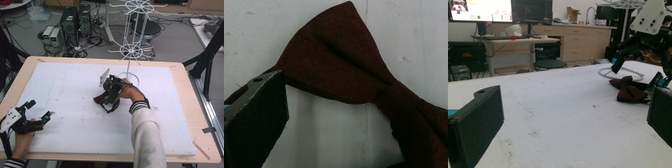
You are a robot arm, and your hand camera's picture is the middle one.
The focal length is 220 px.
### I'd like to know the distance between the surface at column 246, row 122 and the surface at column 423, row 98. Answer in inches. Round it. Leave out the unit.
4

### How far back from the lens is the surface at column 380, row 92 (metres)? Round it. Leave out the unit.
0.11

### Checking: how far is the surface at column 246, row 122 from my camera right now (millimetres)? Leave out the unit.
68

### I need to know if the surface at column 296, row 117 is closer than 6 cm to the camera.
no

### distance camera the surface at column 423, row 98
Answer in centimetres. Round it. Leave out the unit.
12

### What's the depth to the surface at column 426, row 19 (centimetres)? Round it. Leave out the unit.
13

